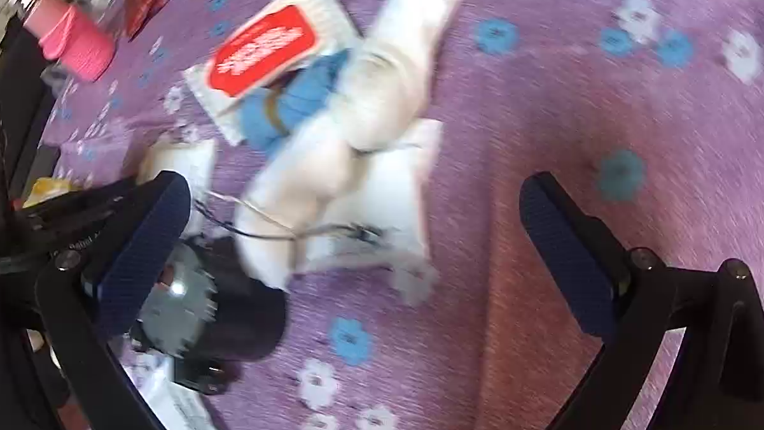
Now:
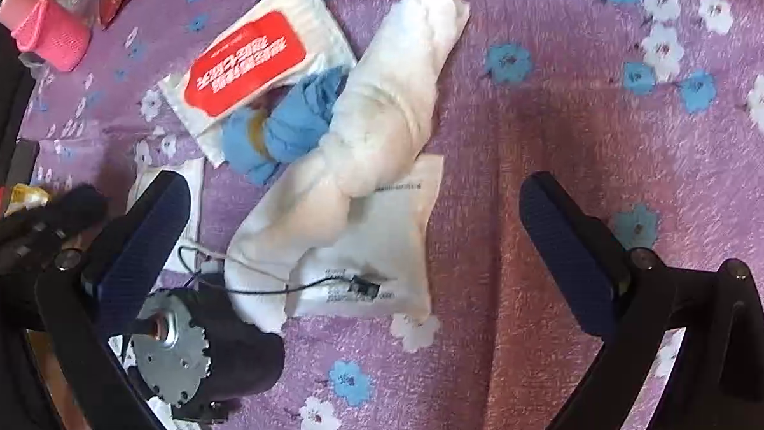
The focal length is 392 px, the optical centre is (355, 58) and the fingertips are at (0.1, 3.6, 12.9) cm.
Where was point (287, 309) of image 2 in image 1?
[292, 266]
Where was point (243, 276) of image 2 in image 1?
[252, 225]
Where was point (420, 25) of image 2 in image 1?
[414, 3]
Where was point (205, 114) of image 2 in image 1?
[226, 95]
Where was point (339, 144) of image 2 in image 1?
[343, 101]
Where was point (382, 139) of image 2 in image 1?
[382, 97]
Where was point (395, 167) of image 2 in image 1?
[395, 125]
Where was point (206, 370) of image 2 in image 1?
[209, 315]
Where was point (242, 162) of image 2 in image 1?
[258, 136]
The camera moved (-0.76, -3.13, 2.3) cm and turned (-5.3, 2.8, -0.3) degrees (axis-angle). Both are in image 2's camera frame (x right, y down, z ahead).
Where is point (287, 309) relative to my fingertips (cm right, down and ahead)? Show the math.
Same point in image 1: (292, 266)
Lens distortion: too large to triangulate
Depth by eye ≈ 14.9 cm
Right of the camera ≈ -3.1 cm
Down from the camera ≈ 11.4 cm
From the fingertips = (right, down, depth) − fingertips = (-3.1, 11.4, 14.9) − (0.1, 3.6, 12.9) = (-3.2, 7.8, 2.0) cm
If I closed now, would that point be between the fingertips? no
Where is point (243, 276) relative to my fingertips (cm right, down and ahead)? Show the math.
Same point in image 1: (252, 225)
Lens distortion: too large to triangulate
Depth by eye ≈ 13.9 cm
Right of the camera ≈ -4.6 cm
Down from the camera ≈ 9.0 cm
From the fingertips = (right, down, depth) − fingertips = (-4.6, 9.0, 13.9) − (0.1, 3.6, 12.9) = (-4.7, 5.4, 1.0) cm
If I closed now, would that point be between the fingertips? no
